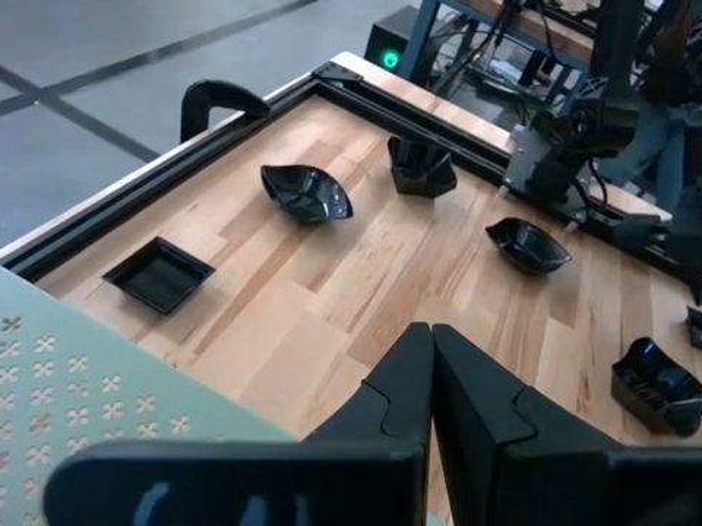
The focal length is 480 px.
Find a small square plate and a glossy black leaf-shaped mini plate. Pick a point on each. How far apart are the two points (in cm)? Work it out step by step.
Small square plate: at (161, 275), depth ≈ 39.7 cm
Glossy black leaf-shaped mini plate: at (307, 192), depth ≈ 51.3 cm
Gap in the image plane ≈ 13.5 cm
Depth gap = 51.3 − 39.7 = 11.6 cm
Straight-line distance = √(gap in the image plane² + depth gap²) = √(13.5² + 11.6²) = 17.8 cm
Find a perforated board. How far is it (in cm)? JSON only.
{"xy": [41, 387], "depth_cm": 17.5}
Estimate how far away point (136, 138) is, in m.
1.804
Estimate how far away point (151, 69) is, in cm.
215.3
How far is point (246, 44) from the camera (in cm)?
259.5
